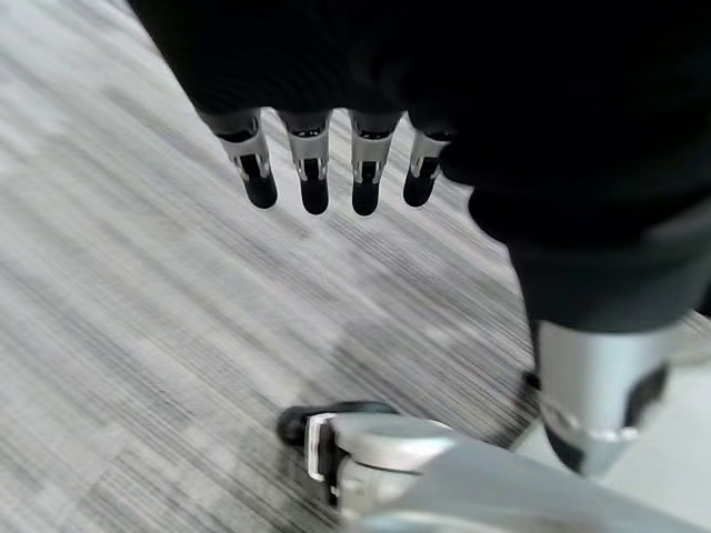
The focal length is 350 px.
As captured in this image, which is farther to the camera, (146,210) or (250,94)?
(146,210)

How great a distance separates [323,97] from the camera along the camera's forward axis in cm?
6.6

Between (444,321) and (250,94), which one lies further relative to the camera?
(444,321)

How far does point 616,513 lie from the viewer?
0.443ft

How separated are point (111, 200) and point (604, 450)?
2.370 ft

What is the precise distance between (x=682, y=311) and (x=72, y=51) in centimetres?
97.8

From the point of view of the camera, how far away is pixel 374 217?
24.56 inches

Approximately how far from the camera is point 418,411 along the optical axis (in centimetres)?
54.3

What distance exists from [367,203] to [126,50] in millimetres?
784

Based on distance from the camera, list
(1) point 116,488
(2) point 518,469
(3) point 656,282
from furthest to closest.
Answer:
(1) point 116,488, (2) point 518,469, (3) point 656,282

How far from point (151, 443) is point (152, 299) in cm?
21.4

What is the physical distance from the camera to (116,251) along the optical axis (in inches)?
22.47

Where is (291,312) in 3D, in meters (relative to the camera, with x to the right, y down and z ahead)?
(-0.115, 0.043, 0.568)

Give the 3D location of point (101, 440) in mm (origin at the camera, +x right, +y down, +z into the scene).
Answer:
(-371, 220, 498)

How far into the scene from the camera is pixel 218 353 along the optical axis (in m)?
0.542

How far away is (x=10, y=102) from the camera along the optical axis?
24.77 inches

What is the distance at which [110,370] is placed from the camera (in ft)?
1.716

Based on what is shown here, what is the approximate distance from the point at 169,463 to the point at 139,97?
638 mm

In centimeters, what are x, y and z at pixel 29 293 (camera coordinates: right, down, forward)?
(-51.9, 1.2, 54.4)

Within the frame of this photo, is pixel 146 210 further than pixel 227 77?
Yes

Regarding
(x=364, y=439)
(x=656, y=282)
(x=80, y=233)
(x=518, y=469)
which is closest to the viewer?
(x=656, y=282)

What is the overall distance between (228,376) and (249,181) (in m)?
0.458

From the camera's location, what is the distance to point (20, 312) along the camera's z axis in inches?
21.08
